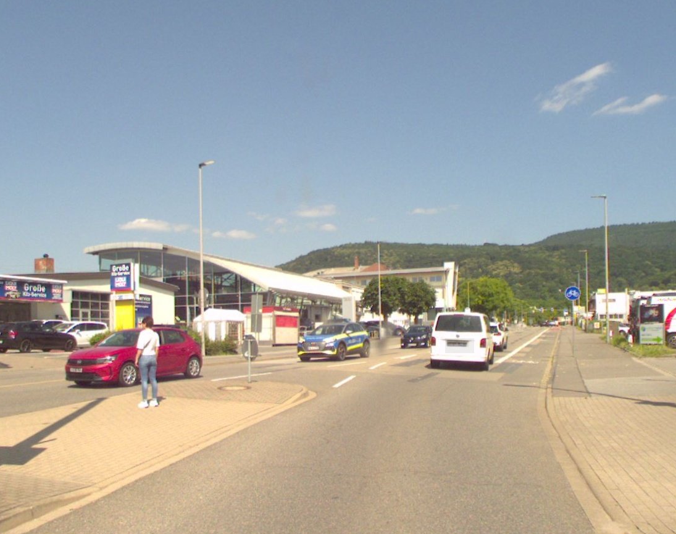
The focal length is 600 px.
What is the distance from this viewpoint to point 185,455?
6.87 metres

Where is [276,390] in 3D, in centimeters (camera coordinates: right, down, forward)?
(-136, 257, 1236)

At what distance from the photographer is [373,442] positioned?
7.89 m

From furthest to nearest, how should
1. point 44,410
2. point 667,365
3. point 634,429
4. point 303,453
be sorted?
point 667,365 → point 44,410 → point 634,429 → point 303,453

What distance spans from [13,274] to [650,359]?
32122 mm

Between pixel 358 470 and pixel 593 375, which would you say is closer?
pixel 358 470

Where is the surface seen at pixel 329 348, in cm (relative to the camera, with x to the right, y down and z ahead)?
(-48, 329, 2431)

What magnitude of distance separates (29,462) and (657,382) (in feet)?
45.8

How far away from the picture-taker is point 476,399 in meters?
12.4

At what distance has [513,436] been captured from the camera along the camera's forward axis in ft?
27.7

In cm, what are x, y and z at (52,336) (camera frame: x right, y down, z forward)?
(-1362, 321, 2675)

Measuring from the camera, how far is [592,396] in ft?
42.1

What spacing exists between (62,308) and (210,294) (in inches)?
572

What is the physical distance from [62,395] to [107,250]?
5322 centimetres

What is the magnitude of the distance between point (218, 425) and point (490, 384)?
925cm

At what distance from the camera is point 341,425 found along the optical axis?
9.10 meters

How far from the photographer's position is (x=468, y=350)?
20.0 metres

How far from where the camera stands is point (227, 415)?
9.71 metres

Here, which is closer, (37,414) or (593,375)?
(37,414)

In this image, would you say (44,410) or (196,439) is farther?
(44,410)

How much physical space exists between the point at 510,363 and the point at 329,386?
12348mm

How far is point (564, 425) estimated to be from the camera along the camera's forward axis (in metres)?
9.43

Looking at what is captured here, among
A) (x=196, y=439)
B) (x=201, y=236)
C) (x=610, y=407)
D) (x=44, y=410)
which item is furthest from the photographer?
(x=201, y=236)
